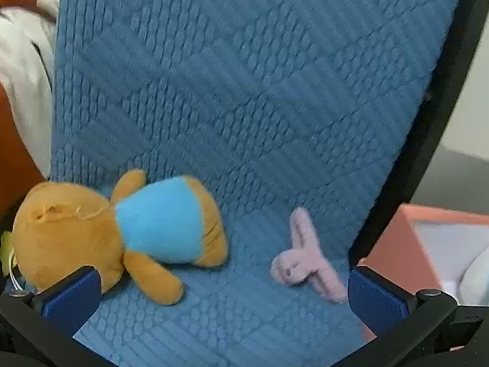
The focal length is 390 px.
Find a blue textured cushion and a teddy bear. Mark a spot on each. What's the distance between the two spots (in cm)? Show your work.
Blue textured cushion: at (255, 13), depth ≈ 29.1 cm
Teddy bear: at (67, 226), depth ≈ 30.5 cm
Offset across the image ≈ 23.6 cm
Depth offset = 30.5 − 29.1 = 1.4 cm
Total distance = √(offset across the image² + depth offset²) = √(23.6² + 1.4²) = 23.6 cm
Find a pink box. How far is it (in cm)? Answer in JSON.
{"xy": [410, 259], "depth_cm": 35.1}
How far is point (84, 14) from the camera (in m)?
0.285
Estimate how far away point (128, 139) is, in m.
0.356
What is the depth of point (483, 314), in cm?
8.1
